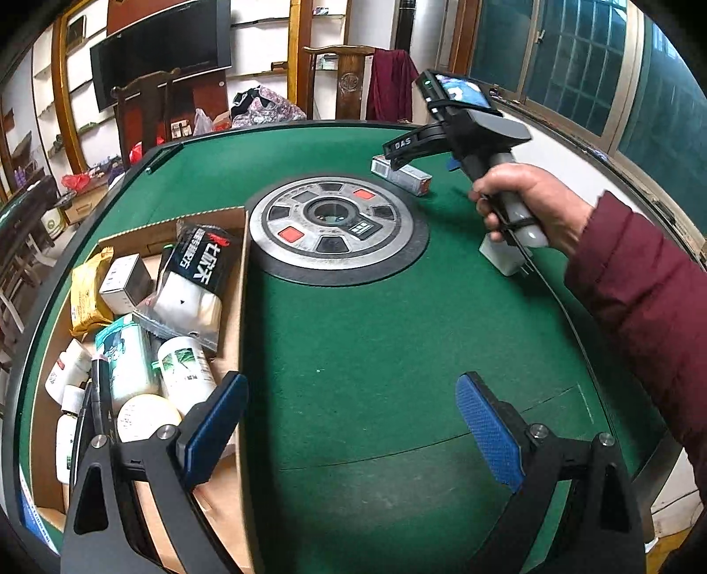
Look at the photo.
what is distance of the point at <298, 343> to the camera
Roughly is fine. Use a full sentence.
In camera coordinates, the point at <298, 343> has a depth of 190 mm.
Tell me how far into the scene the point at <380, 149> sits, measured from the camera. Roughly is fine. Use a full sentence.
The distance between the lens and the point at <380, 149> is 448 mm.
Order the point at <143, 209> and the point at <320, 299> by distance to the camera: which is closest? Use a full sentence.
Weighing the point at <143, 209> against the point at <320, 299> for camera distance, the nearer is the point at <320, 299>.
Give the depth of the point at <569, 417> relative to the camera. Roughly is fine. Use a full sentence.
The distance between the lens and the point at <569, 417> is 156 mm.
